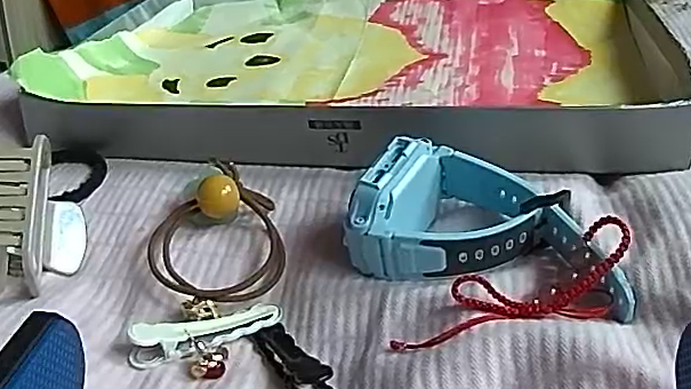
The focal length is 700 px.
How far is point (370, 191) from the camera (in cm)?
24.6
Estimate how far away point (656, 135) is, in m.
0.287
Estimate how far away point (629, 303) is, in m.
0.209
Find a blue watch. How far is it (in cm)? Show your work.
Location: (390, 237)
Edges: (349, 211), (568, 197)
Size in pixels = sqrt((568 - 349)^2 + (211 - 197)^2) = 219 px
Real size ≈ 7.8 cm
Depth = focal length * real size / size in pixels = 700 * 7.8 / 219 = 24.9 cm
